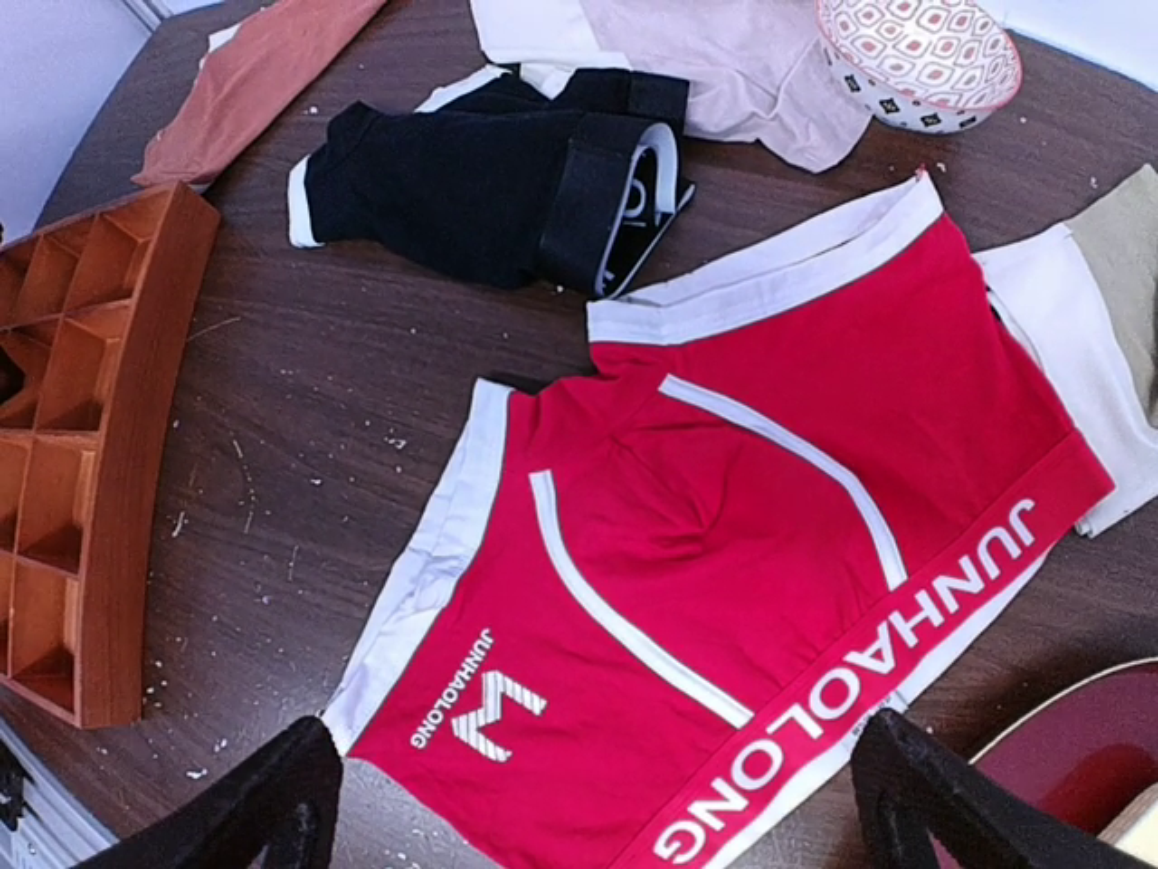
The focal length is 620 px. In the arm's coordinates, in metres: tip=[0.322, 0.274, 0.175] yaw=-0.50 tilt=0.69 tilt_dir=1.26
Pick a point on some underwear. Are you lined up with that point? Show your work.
Underwear: pixel (710, 551)
Spot straight below the gripper: (657, 659)
Error right in the image ~ 0.024 m
Error up in the image ~ 0.044 m
Image right, in the arm's axes = (cos(yaw), sin(yaw)) = (cos(-0.50), sin(-0.50)) = (0.878, -0.479)
Image up, in the arm's axes = (-sin(yaw), cos(yaw)) = (0.479, 0.878)
Move = error right * image right + error up * image up = 0.024 * (0.878, -0.479) + 0.044 * (0.479, 0.878) = (0.042, 0.027) m
Target = tip + move = (0.322, 0.274) + (0.042, 0.027) = (0.364, 0.301) m
Distance to move = sqrt(0.042**2 + 0.027**2) = 0.050 m
Lined up (within 0.02 m)? 0.050 >= 0.02, so no
